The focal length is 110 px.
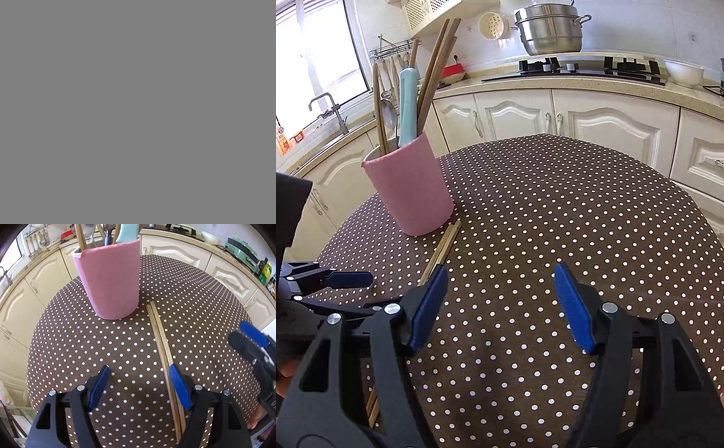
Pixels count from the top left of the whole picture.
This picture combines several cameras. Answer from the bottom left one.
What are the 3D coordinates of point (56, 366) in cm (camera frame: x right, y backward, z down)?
(-12.4, -12.1, 4.1)

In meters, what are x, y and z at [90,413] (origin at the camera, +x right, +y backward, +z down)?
(-0.060, -0.098, 0.092)

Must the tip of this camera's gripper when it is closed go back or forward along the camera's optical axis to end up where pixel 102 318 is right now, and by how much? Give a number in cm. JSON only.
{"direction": "forward", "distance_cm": 2.6}

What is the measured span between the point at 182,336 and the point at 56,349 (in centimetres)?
19.8

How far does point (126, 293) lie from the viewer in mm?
118

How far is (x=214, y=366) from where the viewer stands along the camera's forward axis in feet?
0.406

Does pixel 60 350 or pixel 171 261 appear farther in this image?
pixel 171 261

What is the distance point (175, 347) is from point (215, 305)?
0.153 m

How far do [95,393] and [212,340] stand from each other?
0.573 ft

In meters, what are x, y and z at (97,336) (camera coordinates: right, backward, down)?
(-0.059, -0.143, -0.004)

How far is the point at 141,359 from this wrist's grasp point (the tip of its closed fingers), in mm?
10

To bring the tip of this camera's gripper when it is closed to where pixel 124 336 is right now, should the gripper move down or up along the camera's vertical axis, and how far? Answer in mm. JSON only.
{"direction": "up", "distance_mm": 38}

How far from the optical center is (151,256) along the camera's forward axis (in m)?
0.272

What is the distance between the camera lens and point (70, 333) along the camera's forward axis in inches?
5.70

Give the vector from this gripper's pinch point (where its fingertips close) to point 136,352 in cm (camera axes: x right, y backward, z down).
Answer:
(-0.3, -0.3, -1.7)

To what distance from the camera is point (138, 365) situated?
127 millimetres

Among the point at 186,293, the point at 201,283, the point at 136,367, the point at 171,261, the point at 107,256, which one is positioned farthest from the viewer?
the point at 171,261

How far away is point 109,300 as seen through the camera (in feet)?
0.388

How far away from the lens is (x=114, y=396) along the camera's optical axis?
11.0 cm

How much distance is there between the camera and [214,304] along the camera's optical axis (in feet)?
0.592

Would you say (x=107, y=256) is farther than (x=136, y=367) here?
No

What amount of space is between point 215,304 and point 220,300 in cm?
3.8

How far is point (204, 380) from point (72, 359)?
18.6cm

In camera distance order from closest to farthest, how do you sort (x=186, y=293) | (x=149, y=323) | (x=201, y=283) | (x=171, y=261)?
(x=149, y=323)
(x=186, y=293)
(x=201, y=283)
(x=171, y=261)

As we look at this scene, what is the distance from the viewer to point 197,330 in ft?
0.492

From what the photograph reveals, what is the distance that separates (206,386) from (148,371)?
0.086m

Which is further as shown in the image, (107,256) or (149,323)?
(149,323)
